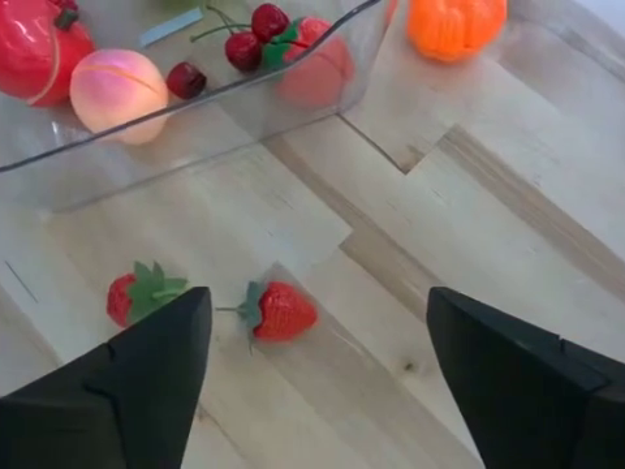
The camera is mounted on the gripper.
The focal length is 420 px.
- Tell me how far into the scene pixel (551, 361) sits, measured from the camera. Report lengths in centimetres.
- Roughly 7.0 centimetres from the viewpoint.
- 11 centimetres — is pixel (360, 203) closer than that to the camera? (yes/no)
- no
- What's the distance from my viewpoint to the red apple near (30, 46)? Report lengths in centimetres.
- 22.0 centimetres from the camera.
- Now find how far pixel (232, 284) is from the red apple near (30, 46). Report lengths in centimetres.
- roughly 17.0 centimetres
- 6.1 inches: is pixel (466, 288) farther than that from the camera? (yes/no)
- yes
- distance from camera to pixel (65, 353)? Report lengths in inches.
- About 9.7 inches.
